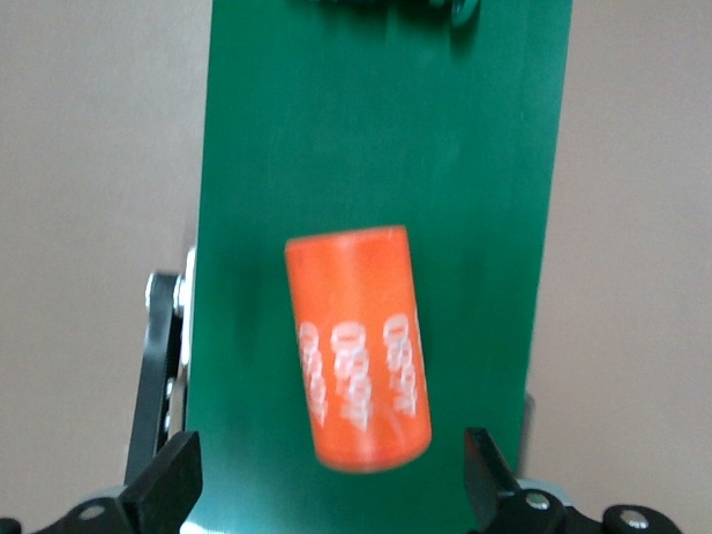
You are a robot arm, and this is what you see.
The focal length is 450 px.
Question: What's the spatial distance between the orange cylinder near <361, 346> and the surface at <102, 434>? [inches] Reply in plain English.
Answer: The real-world distance between the orange cylinder near <361, 346> and the surface at <102, 434> is approximately 7.3 inches.

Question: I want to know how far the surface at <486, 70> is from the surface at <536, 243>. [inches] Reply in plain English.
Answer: The vector from the surface at <486, 70> to the surface at <536, 243> has a length of 3.0 inches.

